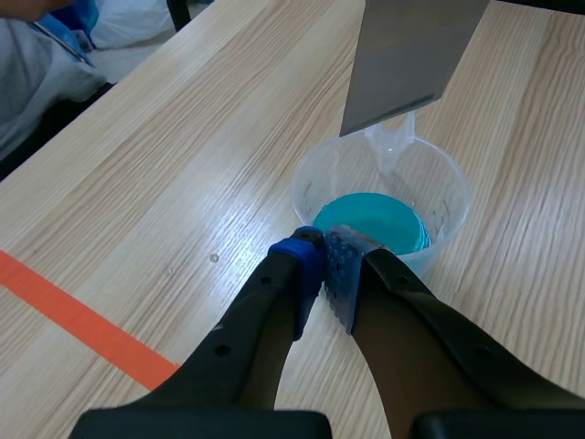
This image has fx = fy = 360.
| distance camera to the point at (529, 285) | 0.248 metres |
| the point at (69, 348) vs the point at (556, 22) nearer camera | the point at (69, 348) |
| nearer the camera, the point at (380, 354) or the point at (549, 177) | the point at (380, 354) |
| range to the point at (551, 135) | 0.319 metres |
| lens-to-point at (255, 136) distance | 0.342 metres |
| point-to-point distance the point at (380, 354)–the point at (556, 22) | 0.502 metres |
